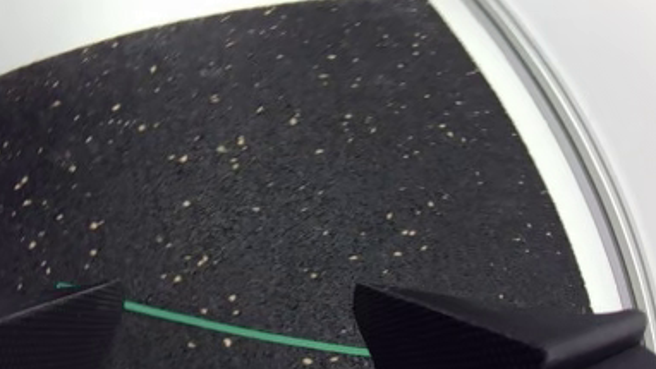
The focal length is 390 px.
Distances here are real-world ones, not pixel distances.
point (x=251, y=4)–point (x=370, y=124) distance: 20.3 cm
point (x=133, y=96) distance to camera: 31.6 cm
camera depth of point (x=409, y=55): 41.1 cm
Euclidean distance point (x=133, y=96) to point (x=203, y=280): 18.1 cm
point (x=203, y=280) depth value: 26.7 cm
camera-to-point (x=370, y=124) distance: 35.8 cm
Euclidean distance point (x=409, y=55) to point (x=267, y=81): 16.6 cm
